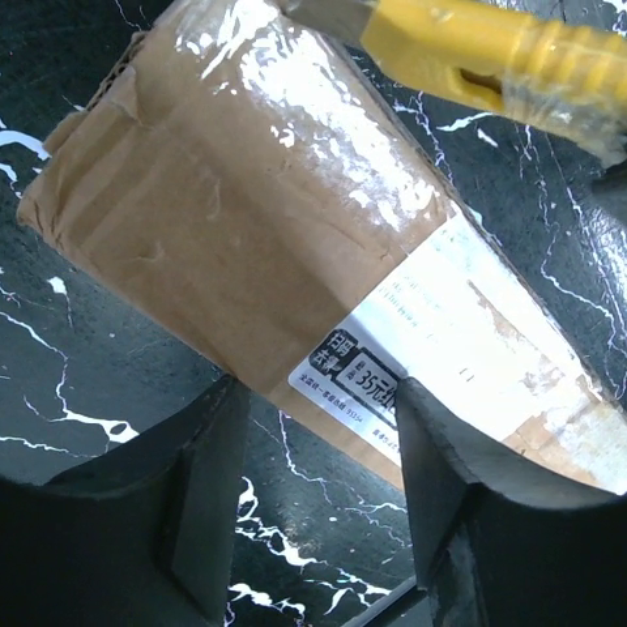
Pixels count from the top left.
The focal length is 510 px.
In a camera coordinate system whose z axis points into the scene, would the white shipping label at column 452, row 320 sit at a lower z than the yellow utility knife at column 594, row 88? no
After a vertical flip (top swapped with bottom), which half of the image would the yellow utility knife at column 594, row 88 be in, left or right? right
